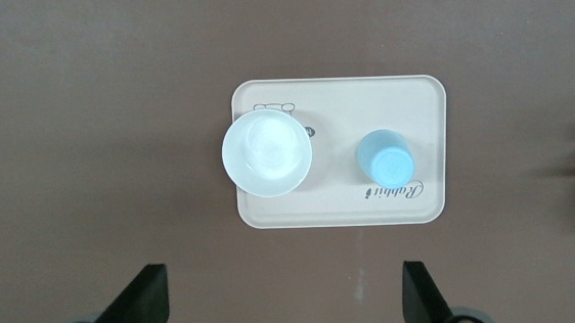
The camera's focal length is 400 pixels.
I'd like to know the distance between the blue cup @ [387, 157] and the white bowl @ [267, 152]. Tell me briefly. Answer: Roughly 17.2 centimetres.
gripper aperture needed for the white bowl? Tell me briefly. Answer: Around 12.0 centimetres across.
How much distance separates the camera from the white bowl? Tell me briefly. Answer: I'd estimate 56.7 centimetres.
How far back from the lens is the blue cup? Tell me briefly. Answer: 49.9 centimetres or so.
